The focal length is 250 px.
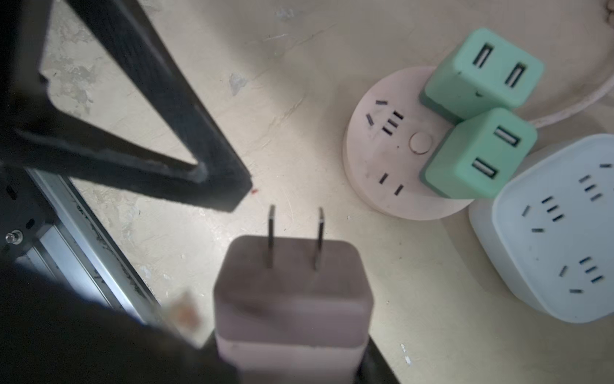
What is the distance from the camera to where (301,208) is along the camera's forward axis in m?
0.210

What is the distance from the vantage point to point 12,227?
20.8 centimetres

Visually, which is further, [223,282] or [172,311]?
[172,311]

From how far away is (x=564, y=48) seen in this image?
0.668 feet

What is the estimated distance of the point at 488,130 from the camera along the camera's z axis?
0.431 feet

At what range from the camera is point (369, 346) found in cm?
7.7

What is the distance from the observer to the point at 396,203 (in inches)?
7.01

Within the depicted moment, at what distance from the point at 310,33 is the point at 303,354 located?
0.729 feet

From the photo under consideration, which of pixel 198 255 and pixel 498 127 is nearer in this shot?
pixel 498 127

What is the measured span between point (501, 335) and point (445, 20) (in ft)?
0.768

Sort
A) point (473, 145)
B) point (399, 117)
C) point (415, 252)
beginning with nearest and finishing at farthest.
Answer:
point (473, 145) < point (399, 117) < point (415, 252)

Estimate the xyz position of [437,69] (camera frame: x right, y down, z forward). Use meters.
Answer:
(0.078, -0.069, 0.156)

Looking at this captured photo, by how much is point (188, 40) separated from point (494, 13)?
25.4 centimetres

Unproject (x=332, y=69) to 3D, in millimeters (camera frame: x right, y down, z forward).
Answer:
(21, -96, 211)

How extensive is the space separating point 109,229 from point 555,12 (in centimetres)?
40.5

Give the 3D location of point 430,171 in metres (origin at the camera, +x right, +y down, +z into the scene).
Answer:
(0.075, -0.012, 0.159)

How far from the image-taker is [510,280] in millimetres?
190

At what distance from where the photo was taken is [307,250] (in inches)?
2.93

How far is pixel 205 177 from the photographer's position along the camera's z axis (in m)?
0.069

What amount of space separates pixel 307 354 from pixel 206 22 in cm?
25.4

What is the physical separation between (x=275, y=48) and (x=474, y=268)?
0.233 meters

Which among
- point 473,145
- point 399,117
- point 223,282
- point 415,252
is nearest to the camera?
point 223,282

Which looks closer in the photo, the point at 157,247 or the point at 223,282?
the point at 223,282
